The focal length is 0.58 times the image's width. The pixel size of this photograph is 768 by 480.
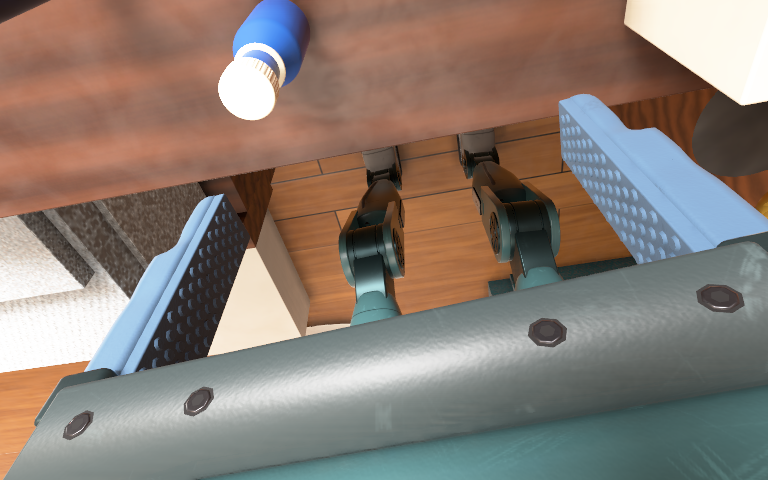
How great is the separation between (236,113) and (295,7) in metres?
0.104

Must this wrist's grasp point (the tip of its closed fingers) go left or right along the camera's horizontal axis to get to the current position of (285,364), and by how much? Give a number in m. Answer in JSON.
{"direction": "left", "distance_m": 0.017}

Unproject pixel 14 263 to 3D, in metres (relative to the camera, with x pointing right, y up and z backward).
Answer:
(-0.455, -0.029, -0.555)

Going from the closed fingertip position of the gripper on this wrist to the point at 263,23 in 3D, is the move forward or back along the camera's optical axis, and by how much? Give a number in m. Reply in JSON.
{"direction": "forward", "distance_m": 0.099}

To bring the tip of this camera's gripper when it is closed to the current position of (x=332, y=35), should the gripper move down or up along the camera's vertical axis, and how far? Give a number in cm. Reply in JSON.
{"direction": "up", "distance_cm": 11.7}

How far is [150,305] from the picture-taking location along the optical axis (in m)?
0.112

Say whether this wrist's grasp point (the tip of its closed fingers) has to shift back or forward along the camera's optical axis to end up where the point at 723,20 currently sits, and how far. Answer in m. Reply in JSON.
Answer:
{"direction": "forward", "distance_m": 0.058}

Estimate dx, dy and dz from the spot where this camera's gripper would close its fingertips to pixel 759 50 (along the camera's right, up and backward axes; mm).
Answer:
(157, 59, -40)

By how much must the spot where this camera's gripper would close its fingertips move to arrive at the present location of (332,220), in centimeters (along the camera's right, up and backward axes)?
(-15.8, 3.7, -122.0)

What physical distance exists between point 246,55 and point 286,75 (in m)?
0.030

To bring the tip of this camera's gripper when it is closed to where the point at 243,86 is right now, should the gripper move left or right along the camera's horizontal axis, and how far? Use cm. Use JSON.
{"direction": "left", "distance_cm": 7.0}

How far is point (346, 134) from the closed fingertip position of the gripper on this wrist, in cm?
21.6

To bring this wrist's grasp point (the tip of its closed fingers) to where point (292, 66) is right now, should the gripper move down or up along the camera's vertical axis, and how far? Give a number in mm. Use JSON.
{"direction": "up", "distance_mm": 78}

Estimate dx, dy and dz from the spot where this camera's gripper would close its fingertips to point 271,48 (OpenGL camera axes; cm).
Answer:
(-6.2, 8.0, -8.9)

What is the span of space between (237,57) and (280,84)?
2.6 cm

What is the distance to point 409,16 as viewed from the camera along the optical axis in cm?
30.0

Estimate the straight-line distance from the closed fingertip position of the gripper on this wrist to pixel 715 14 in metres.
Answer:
0.188

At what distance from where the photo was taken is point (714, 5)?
0.214 meters

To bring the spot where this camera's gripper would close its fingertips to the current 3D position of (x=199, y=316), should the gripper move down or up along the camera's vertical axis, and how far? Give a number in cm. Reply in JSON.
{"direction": "down", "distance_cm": 4.2}

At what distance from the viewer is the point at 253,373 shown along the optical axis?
0.068 m
